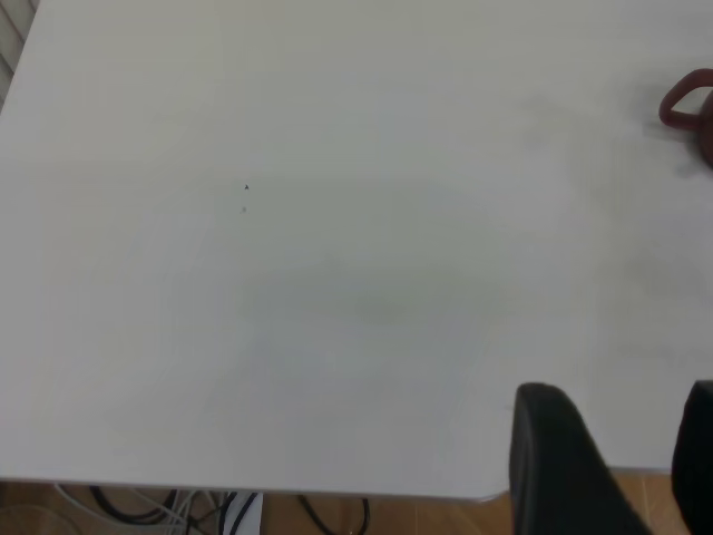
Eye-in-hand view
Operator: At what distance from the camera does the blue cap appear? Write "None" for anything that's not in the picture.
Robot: None
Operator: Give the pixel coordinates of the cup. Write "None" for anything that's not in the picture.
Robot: 693,105
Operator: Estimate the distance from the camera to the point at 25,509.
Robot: 1134 mm.
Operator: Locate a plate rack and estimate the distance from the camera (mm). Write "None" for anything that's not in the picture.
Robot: None
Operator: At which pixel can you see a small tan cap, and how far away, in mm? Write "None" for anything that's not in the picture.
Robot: None
